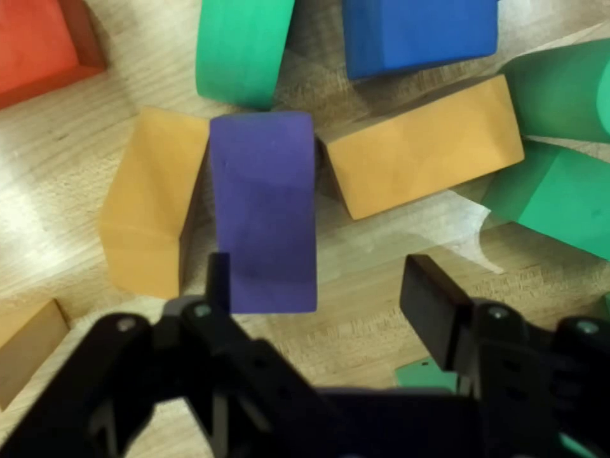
Question: Before I do anything, I need to know how wide the orange wedge at <152, 203> is. In centimetres, please.
Answer: roughly 3.9 cm

Question: Between the orange block at <426, 149> and the dark purple block at <267, 216>, what's the distance, in centimetres?
Answer: roughly 7.8 cm

Question: Which of these is closer to the viewer: the dark purple block at <267, 216> or the orange wedge at <152, 203>?
Answer: the dark purple block

Question: Length of the orange wedge at <152, 203>, in centimetres?
Answer: roughly 9.9 cm

Question: Compute the depth of the orange block at <426, 149> in camera coordinates. In centimetres, please.
Answer: roughly 20.1 cm

